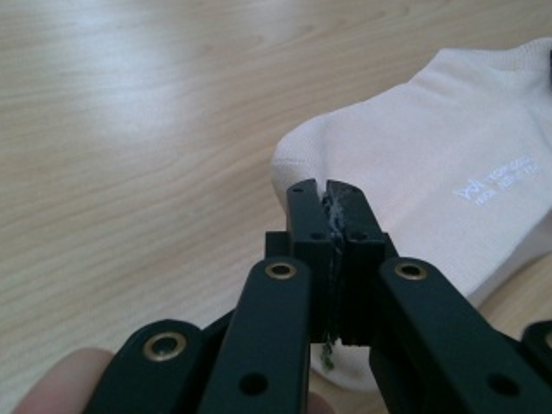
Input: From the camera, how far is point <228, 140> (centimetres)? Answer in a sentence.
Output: The depth is 20.7 cm.
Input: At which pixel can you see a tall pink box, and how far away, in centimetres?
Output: This photo doesn't show any tall pink box.
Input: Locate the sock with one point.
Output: <456, 145>
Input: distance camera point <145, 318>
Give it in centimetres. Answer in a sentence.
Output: Point <145, 318> sits about 14.0 cm away.
